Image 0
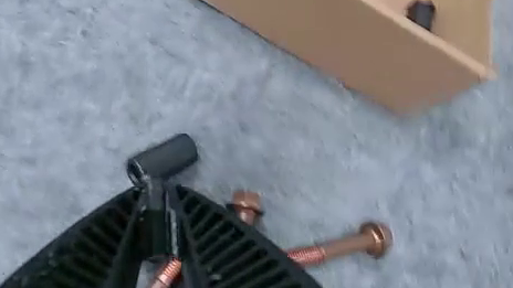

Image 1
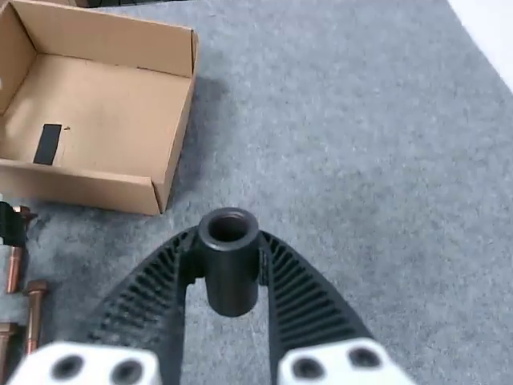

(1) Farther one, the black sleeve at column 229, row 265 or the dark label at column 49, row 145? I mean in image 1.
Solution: the dark label
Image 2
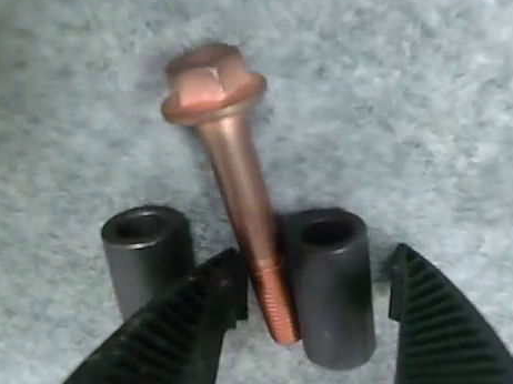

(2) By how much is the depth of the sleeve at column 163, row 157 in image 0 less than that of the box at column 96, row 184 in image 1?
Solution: 5.0 centimetres
